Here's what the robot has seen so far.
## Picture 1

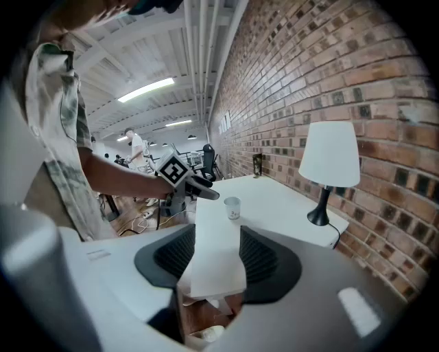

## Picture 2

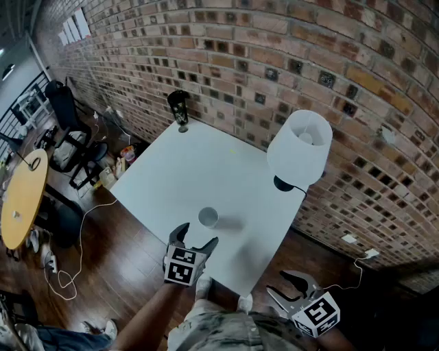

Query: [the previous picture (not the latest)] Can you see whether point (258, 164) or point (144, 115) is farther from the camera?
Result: Point (144, 115)
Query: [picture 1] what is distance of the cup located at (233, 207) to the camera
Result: 0.43 metres
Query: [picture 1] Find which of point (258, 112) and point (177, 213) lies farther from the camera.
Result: Point (177, 213)
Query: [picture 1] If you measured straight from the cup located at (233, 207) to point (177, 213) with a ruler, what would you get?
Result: 1.79 metres
